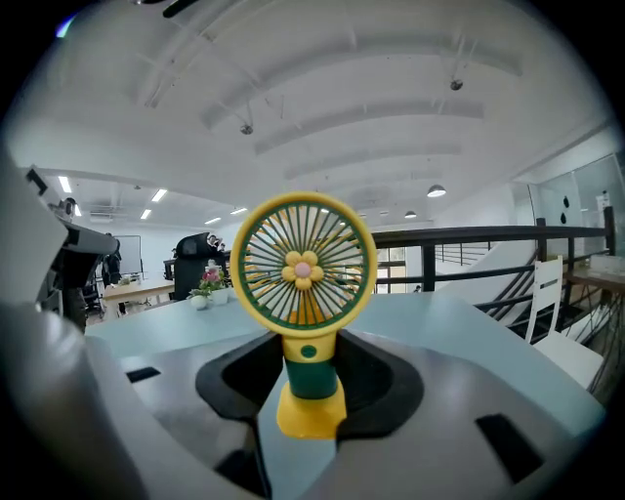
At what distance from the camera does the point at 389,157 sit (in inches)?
137.30

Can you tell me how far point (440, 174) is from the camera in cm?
375.9

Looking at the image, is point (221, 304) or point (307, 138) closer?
point (221, 304)

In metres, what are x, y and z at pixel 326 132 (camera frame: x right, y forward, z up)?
(0.325, 2.760, 2.775)

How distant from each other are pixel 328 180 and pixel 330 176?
226 millimetres

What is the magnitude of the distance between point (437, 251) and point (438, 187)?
3.315 metres

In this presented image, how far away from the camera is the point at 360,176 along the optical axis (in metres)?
4.433

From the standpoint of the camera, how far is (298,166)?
3.928m

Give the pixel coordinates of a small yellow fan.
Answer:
(304, 269)

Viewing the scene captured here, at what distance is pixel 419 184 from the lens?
14.262ft

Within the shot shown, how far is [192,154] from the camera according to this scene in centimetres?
212.0

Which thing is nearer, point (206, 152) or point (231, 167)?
point (206, 152)

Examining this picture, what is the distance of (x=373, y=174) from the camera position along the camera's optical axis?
4283mm

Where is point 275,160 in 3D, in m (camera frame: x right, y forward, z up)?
(-0.996, 3.571, 2.583)

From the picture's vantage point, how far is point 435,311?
14.17 inches

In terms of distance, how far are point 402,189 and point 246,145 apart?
5328 mm

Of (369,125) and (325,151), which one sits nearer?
(369,125)

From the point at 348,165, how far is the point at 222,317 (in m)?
4.698
